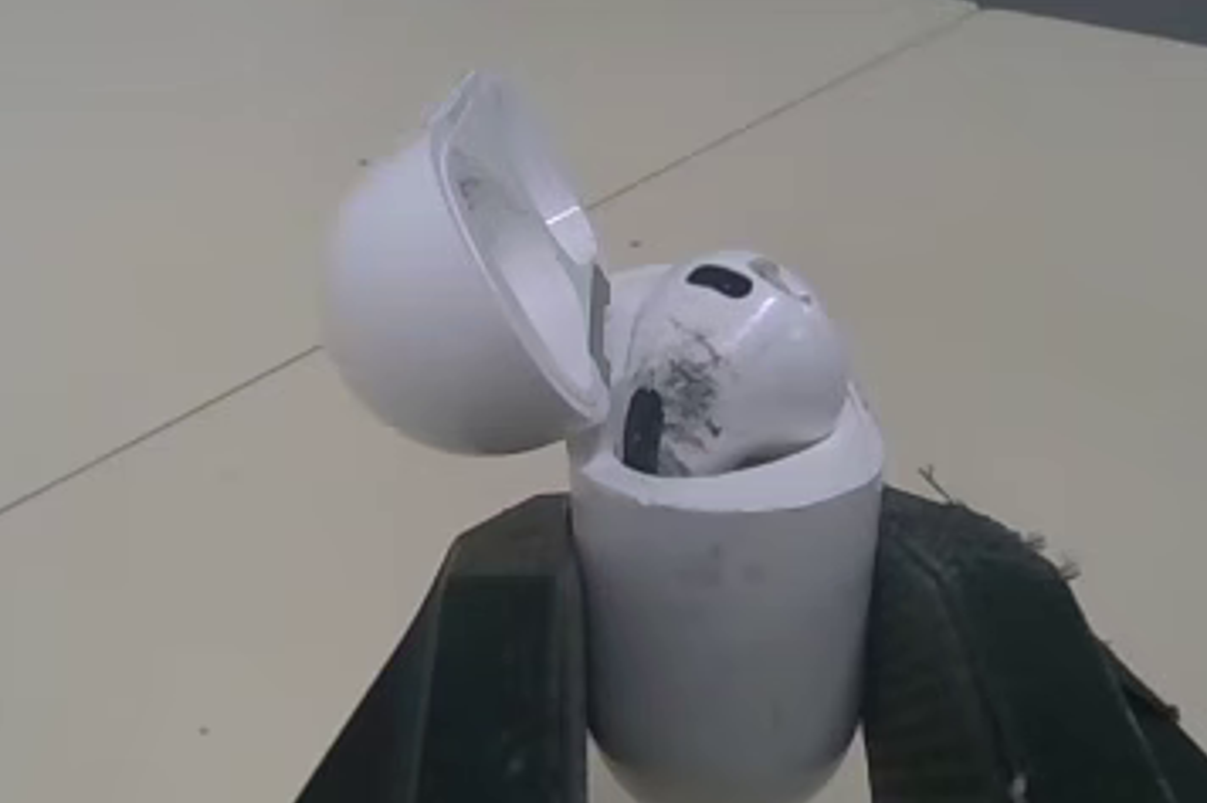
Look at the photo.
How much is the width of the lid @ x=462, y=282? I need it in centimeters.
roughly 1.6 centimeters

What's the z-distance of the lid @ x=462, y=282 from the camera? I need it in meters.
roughly 0.073 meters

